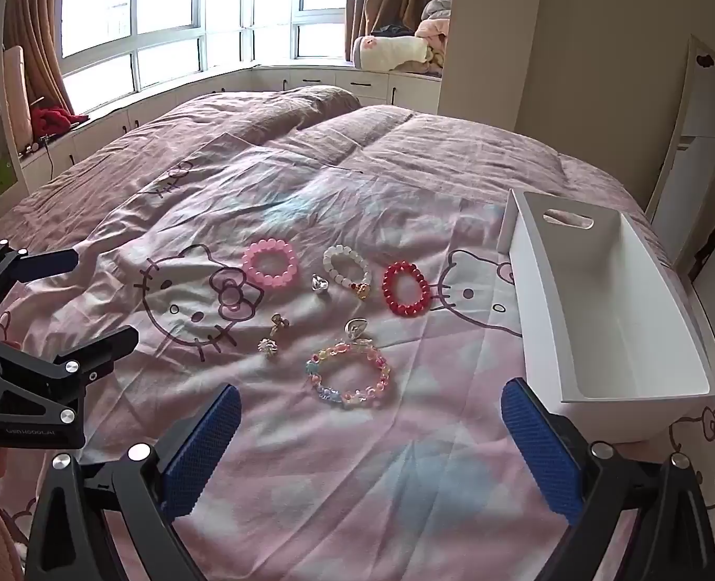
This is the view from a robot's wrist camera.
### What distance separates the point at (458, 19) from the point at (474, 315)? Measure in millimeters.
1418 millimeters.

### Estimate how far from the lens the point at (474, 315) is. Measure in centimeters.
34.2 centimeters.

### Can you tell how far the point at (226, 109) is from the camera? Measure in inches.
37.3 inches.

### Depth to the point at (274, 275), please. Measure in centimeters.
38.0 centimeters.

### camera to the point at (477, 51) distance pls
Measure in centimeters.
106.2 centimeters.

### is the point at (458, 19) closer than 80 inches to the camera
Yes.

